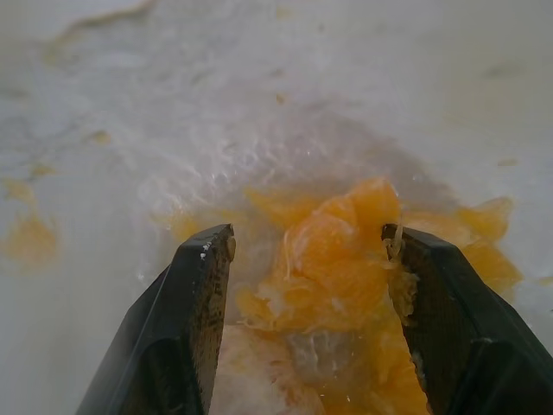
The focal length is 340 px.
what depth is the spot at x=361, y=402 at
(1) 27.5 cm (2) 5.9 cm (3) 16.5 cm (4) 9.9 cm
4
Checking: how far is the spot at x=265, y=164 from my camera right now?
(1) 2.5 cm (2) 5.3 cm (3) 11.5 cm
3
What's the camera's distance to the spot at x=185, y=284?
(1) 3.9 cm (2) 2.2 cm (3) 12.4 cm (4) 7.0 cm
4
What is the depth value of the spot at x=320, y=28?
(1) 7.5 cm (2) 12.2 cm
2
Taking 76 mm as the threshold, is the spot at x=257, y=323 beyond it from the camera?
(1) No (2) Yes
2
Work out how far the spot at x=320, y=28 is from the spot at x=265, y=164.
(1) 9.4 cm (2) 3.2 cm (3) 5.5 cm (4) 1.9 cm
3
